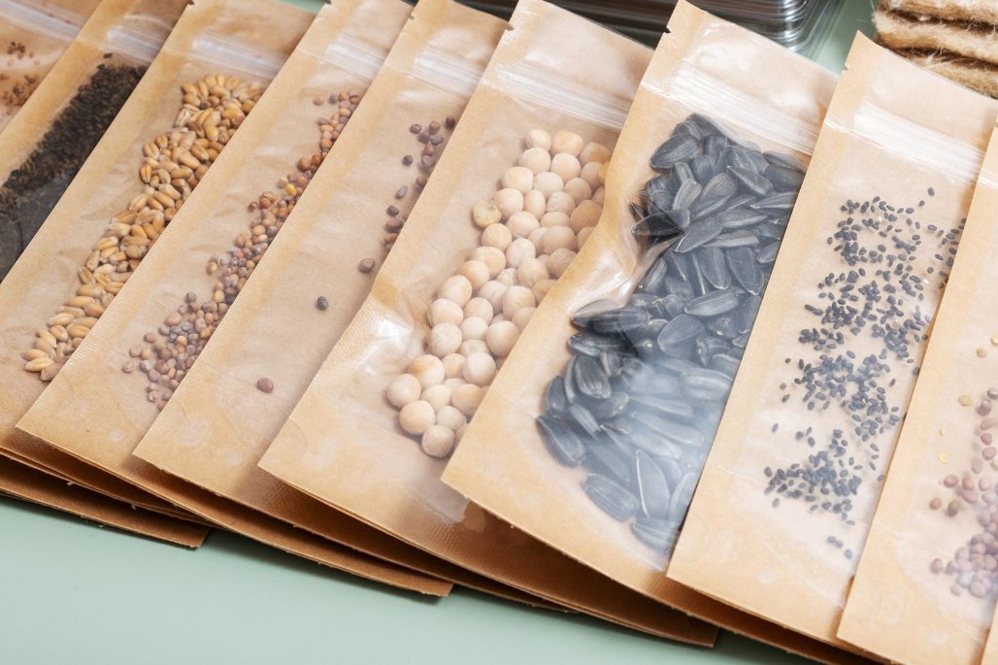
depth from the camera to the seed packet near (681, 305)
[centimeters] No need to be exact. 45 centimeters.
